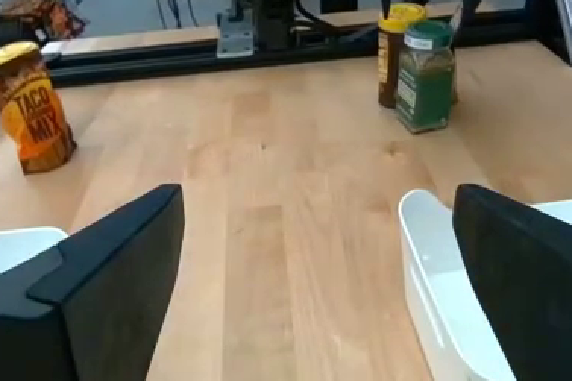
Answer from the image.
Q: In three-dimensional space, how far apart are the green-lidded jar near 425,85 and the yellow lid near 408,14?
(A) 15 cm
(B) 8 cm
(C) 27 cm
(D) 4 cm
A: (B) 8 cm
Q: how wide would u say the green-lidded jar near 425,85 is
(A) 5 cm
(B) 11 cm
A: (A) 5 cm
Q: The green-lidded jar near 425,85 — real length?
(A) 11 cm
(B) 17 cm
A: (A) 11 cm
Q: How far is the yellow lid near 408,14 from me, looking through this camera?
(A) 24 cm
(B) 103 cm
(C) 50 cm
A: (C) 50 cm
